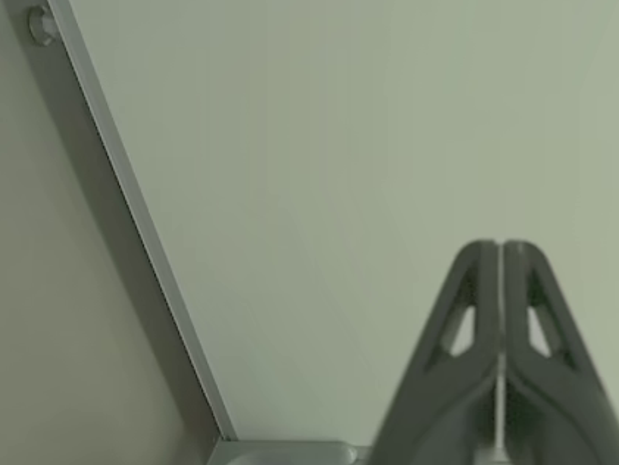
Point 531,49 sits 58.8 centimetres from the camera.
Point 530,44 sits 58.5 centimetres from the camera.
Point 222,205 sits 76.9 centimetres from the camera.
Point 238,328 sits 86.1 centimetres from the camera.
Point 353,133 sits 68.2 centimetres from the camera.
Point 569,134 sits 61.9 centimetres from the camera.
